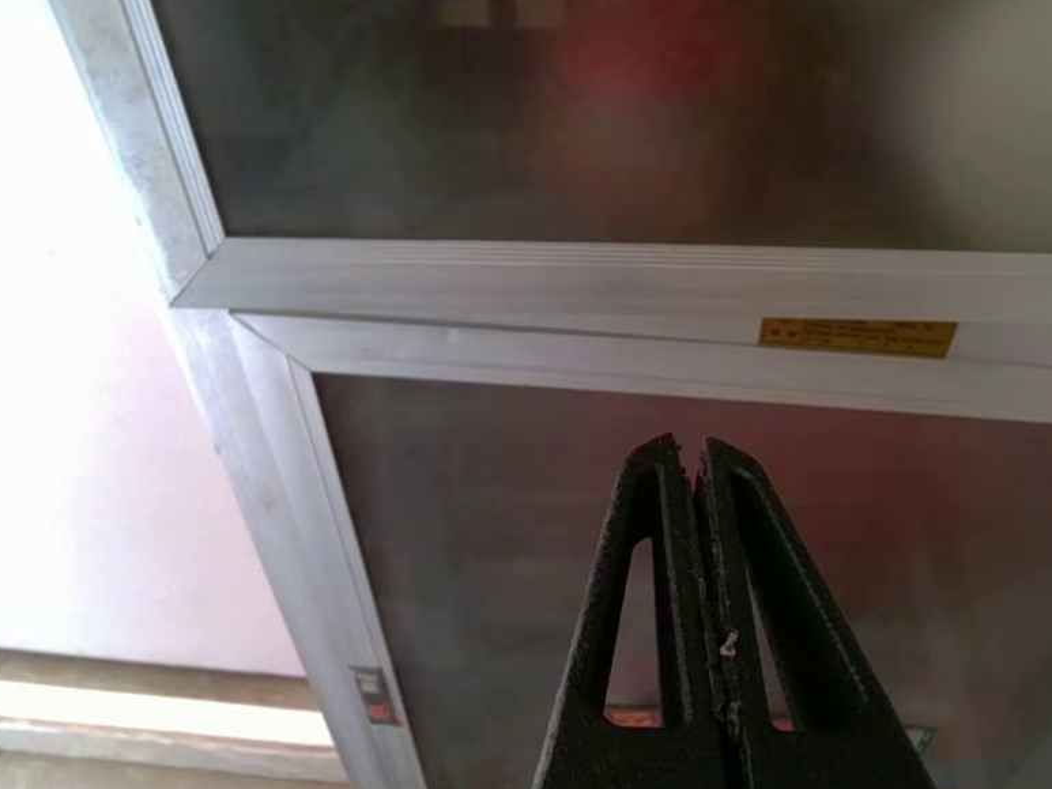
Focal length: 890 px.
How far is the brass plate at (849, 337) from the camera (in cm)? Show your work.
True size ~ 8.9 cm
Endpoints: (758, 335), (953, 340)
Size in pixels = sqrt((953 - 758)**2 + (340 - 335)**2) = 195 px
Distance from the camera = focal length * true size / size in pixels = 890 * 8.9 / 195 = 40.6 cm
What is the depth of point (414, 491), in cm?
52.3
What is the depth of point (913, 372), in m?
0.422
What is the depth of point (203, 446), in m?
0.804
